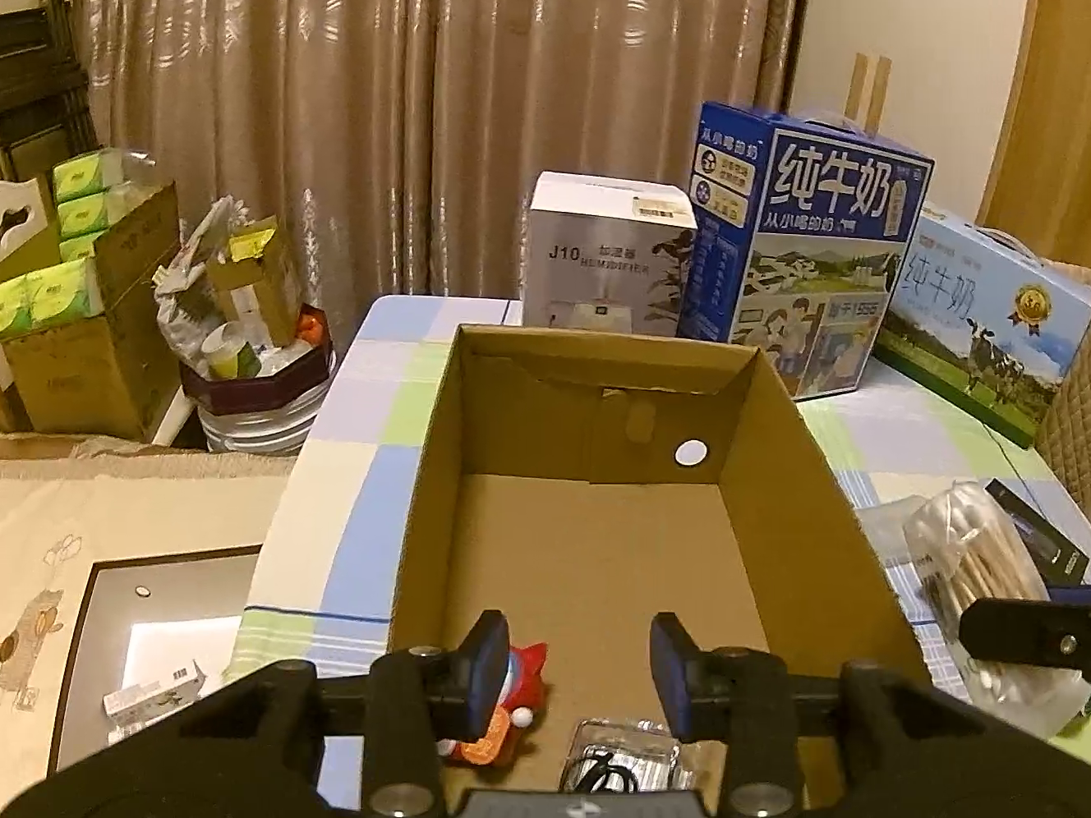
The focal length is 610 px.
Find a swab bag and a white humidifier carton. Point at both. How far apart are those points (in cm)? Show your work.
Swab bag: pixel (969, 556), depth ≈ 15.5 cm
White humidifier carton: pixel (608, 252), depth ≈ 46.8 cm
Difference across the image ≈ 22.3 cm
Depth difference = 46.8 − 15.5 = 31.3 cm
Straight-line distance = √(difference across the image² + depth difference²) = √(22.3² + 31.3²) = 38.4 cm
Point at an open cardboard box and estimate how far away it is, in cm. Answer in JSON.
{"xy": [600, 548], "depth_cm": 42.9}
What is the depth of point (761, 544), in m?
0.40
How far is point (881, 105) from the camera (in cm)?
84.6
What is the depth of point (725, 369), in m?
0.42
